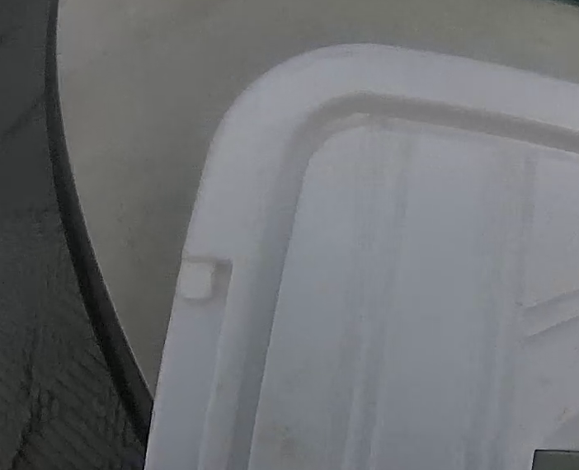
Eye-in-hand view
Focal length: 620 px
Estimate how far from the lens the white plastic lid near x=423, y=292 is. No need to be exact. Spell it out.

fifteen centimetres

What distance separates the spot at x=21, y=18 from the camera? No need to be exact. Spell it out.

seventy centimetres

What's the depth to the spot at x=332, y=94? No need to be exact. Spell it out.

seventeen centimetres

